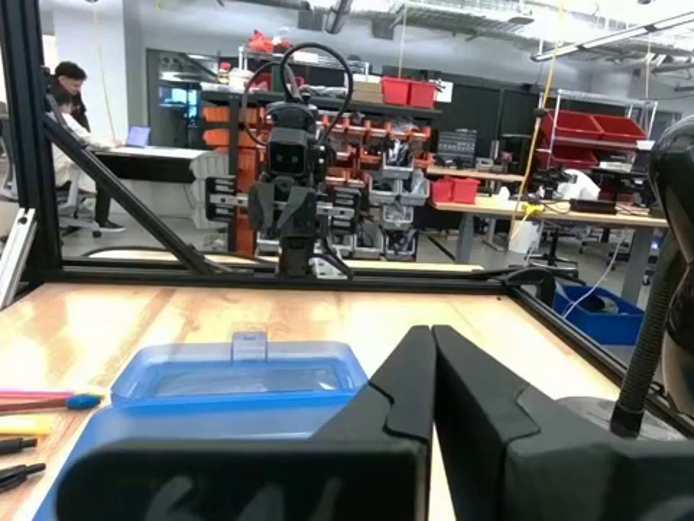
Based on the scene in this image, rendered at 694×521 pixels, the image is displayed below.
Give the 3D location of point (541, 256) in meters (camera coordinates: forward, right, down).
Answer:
(3.267, 1.401, -0.026)

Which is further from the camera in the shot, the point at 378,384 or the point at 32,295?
the point at 32,295

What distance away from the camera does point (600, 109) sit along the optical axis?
165.29 inches

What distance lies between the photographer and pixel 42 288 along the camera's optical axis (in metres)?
0.663

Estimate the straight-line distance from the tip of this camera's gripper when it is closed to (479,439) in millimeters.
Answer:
42

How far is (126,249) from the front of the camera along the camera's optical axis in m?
0.802

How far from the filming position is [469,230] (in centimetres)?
239.5

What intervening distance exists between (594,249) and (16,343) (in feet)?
12.644

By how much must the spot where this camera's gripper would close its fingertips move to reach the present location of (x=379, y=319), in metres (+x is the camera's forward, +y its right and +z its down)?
(0.524, 0.025, 0.060)

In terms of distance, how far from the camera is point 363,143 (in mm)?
2052

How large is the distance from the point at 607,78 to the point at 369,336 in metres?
4.817

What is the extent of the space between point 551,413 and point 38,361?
54.0 cm

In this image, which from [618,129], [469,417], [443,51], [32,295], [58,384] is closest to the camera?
[469,417]

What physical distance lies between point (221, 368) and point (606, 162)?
3.803 metres

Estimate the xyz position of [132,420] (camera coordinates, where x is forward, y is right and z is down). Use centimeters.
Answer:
(37.6, -16.5, 12.4)

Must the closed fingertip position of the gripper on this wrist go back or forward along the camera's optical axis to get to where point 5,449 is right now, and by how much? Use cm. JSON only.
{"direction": "forward", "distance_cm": 24.9}

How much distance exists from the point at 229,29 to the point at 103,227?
2.147 m

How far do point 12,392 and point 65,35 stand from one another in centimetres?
465.3

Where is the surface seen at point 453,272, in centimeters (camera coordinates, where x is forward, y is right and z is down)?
(79.7, 18.4, 2.1)

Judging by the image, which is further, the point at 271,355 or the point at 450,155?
the point at 450,155

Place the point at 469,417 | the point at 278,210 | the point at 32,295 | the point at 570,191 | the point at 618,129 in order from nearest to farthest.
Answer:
the point at 469,417 → the point at 278,210 → the point at 32,295 → the point at 570,191 → the point at 618,129

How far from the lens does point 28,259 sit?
0.665m

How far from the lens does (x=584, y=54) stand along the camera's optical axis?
424.3cm

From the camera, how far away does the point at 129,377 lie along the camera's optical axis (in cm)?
45.0

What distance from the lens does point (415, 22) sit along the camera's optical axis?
4.238 meters

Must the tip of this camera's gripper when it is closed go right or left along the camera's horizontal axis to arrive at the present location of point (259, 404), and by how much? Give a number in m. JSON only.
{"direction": "left", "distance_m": 0.091}

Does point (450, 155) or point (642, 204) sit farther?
point (450, 155)
